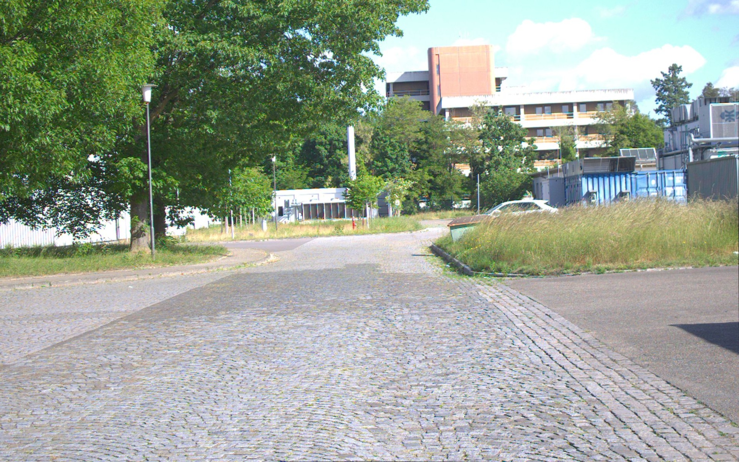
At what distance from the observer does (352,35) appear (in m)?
43.5

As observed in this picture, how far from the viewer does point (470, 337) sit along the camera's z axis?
15.2m

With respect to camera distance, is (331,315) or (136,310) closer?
(331,315)

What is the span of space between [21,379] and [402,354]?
12.7 feet

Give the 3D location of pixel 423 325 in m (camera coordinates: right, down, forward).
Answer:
(0.74, 1.27, 17.09)

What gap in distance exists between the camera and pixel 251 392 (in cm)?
1121

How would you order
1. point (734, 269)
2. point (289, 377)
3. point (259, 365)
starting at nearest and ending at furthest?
1. point (289, 377)
2. point (259, 365)
3. point (734, 269)

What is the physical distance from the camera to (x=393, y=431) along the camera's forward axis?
361 inches

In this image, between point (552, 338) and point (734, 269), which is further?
point (734, 269)

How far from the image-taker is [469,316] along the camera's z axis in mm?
18287

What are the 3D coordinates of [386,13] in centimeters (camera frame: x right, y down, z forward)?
(59, -651, 4067)

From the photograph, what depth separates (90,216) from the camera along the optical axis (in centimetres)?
4584

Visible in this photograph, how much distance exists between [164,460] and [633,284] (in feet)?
52.4

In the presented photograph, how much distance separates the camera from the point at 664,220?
27476 mm

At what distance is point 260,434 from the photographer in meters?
9.03

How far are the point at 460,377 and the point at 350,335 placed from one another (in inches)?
157

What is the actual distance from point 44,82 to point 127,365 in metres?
17.3

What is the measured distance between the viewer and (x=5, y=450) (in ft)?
28.7

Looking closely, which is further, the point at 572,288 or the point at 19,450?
the point at 572,288

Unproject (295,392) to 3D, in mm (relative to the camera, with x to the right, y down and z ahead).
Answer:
(-597, 1384, 11044)

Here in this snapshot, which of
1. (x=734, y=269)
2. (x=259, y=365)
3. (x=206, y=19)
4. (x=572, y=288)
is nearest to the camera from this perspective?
(x=259, y=365)

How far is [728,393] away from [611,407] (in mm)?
995

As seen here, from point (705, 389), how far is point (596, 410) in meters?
1.21
